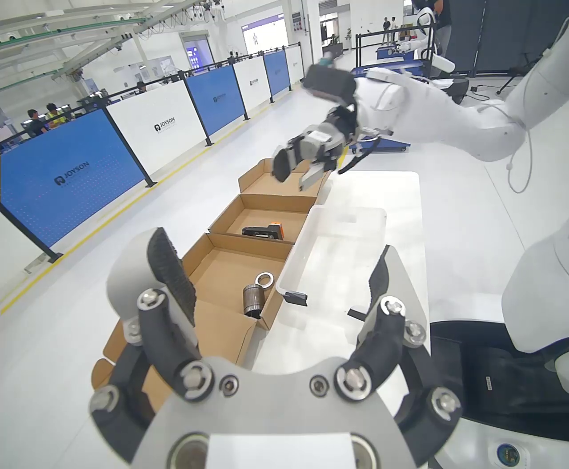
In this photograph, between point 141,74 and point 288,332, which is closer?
point 288,332

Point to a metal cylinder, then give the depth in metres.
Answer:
[252, 300], 0.481 metres

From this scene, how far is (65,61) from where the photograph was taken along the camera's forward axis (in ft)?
13.620

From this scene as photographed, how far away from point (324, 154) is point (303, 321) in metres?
0.347

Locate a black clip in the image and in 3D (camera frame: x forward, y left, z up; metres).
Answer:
(296, 296), at (0.414, -0.039, -0.118)

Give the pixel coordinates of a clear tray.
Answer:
(296,252)

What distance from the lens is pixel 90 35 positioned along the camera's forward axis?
4102 millimetres

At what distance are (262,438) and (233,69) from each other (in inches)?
208.79

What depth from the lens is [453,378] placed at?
0.631 metres

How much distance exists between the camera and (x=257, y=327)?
1.569ft

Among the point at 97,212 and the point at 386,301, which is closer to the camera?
the point at 386,301

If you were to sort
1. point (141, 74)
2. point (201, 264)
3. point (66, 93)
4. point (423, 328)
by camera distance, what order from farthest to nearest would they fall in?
point (141, 74) > point (66, 93) > point (201, 264) > point (423, 328)

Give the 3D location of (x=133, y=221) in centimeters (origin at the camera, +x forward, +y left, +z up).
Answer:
(234.5, 161.2, 16.9)

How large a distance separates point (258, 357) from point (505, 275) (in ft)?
4.498

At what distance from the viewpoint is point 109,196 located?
2596mm

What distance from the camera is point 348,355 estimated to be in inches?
15.82

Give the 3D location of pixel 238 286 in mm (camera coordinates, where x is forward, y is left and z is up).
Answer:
(580, 102, -137)

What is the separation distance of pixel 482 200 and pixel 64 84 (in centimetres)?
740.6

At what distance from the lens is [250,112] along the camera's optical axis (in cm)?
515.4

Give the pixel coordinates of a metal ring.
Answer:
(265, 280)

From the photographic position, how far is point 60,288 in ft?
5.761
